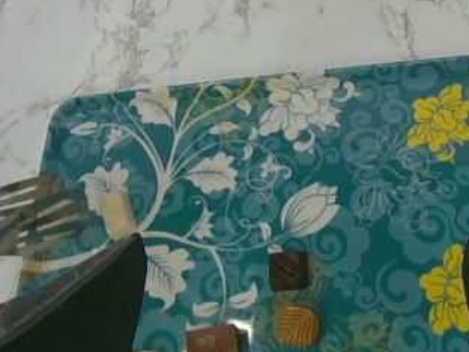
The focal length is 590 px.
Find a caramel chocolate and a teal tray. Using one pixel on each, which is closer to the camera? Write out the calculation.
Caramel chocolate: at (209, 343), depth: about 39.6 cm
Teal tray: at (369, 169), depth: about 44.0 cm
Compare the depths: 39.6 < 44.0
Answer: caramel chocolate
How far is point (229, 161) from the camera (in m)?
0.465
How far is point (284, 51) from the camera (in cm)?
50.1
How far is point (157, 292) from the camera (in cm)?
43.3
